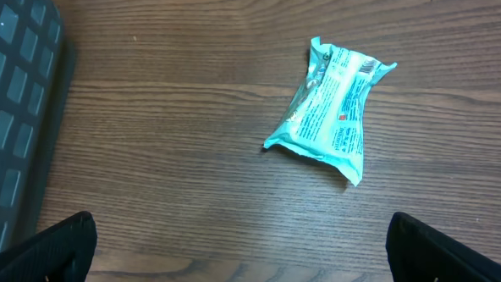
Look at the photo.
Input: Compute the distance between the fingertips and the teal packet at x=319, y=132.
[A] 5 cm [B] 25 cm [C] 14 cm [D] 8 cm
Output: C
Input: Shift needed to aim at the grey plastic basket at x=19, y=52, excluding any forward motion?
[A] left by 16 cm and up by 4 cm [B] left by 16 cm and down by 4 cm [C] right by 16 cm and down by 4 cm [D] right by 16 cm and up by 4 cm
Output: A
Input: How far forward is the grey plastic basket at x=19, y=52, measured from the fingertips along where the gripper points?
[A] 43 cm [B] 24 cm [C] 14 cm [D] 76 cm
Output: C
